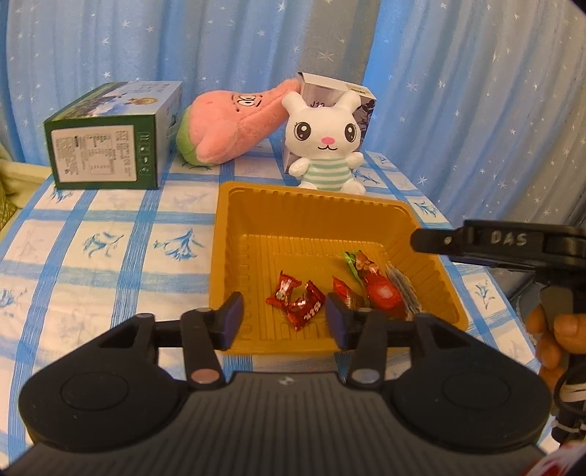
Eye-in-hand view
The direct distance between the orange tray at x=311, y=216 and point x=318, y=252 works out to 0.050 m.
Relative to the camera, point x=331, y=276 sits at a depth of 0.343 m.
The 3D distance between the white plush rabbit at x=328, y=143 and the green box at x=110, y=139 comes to 0.333 m.
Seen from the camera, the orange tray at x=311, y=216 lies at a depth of 0.366 m.
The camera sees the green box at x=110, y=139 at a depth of 0.330 m.
